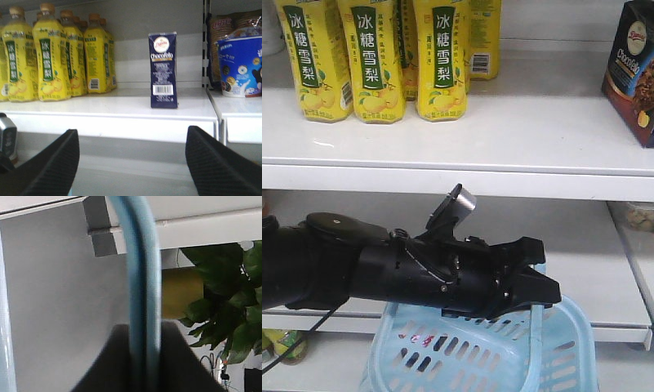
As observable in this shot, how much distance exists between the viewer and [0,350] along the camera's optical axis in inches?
11.22

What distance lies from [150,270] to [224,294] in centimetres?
164.5

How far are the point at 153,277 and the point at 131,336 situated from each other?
1.7 cm

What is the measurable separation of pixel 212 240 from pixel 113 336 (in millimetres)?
1293

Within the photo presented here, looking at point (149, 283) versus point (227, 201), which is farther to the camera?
point (227, 201)

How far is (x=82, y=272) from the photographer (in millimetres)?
1583

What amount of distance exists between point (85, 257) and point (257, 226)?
2.358ft

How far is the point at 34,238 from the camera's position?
4.396ft

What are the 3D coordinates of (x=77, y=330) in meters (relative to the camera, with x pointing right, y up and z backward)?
(-0.212, -0.142, -1.538)

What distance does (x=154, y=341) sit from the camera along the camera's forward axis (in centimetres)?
9.8

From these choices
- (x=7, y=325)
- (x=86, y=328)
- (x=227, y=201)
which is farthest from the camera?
(x=86, y=328)

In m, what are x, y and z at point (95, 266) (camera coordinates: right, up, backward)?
(-0.155, 0.122, -1.673)

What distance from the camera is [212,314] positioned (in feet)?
5.81

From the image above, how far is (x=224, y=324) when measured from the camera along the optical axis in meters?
1.77

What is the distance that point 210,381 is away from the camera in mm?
89

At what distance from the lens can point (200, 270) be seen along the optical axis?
1.73 m

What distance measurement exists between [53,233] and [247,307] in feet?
2.74

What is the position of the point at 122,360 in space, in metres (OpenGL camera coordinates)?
(-0.002, -0.016, -0.096)

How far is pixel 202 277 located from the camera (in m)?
1.72

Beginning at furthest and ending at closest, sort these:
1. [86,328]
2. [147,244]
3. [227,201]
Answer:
[86,328], [227,201], [147,244]

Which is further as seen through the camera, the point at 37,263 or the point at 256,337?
the point at 256,337

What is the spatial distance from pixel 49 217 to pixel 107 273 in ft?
1.43
